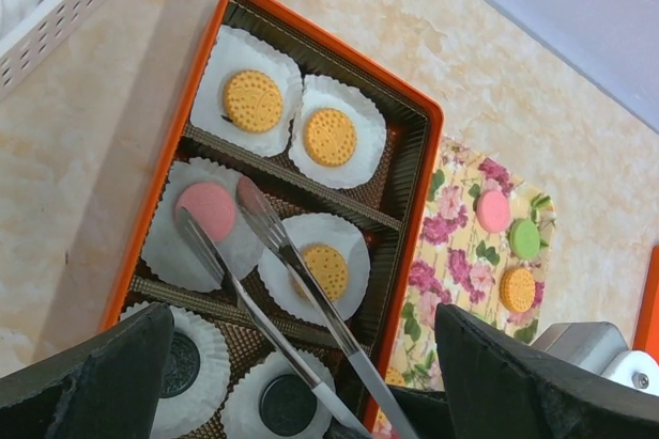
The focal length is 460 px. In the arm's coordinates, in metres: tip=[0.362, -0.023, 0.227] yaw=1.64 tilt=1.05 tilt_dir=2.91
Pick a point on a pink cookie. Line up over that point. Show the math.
Pink cookie: pixel (208, 209)
Spot straight below the gripper: (166, 311)
Offset right in the image ≈ 0.024 m
Offset up in the image ≈ 0.075 m
Image right, in the arm's axes = (cos(yaw), sin(yaw)) = (cos(1.64), sin(1.64)) = (-0.069, 0.998)
Image up, in the arm's axes = (-sin(yaw), cos(yaw)) = (-0.998, -0.069)
Move = offset right × image right + offset up × image up = 0.024 × (-0.069, 0.998) + 0.075 × (-0.998, -0.069) = (-0.077, 0.019) m
Target = tip + move = (0.362, -0.023) + (-0.077, 0.019) = (0.285, -0.004) m
Length of the move = √((-0.077)² + 0.019²) = 0.079 m
Already lined up (within 0.02 m)? 0.079 ≥ 0.02, so no
